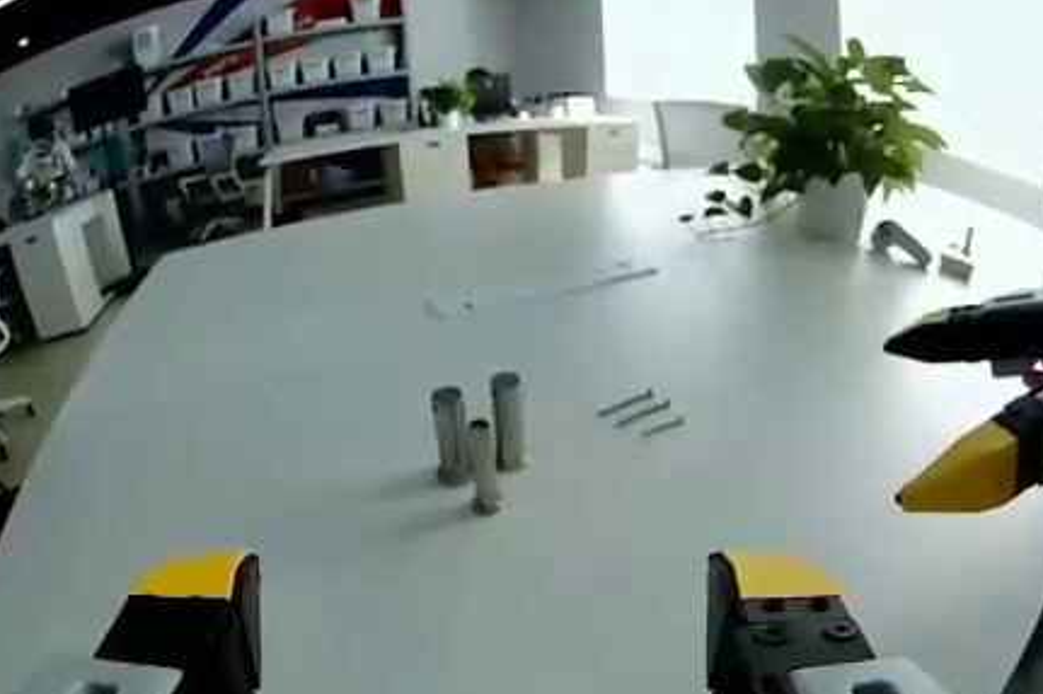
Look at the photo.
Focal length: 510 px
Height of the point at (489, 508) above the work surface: 0.0 in
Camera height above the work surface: 9.2 in
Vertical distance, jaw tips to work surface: 5.0 in
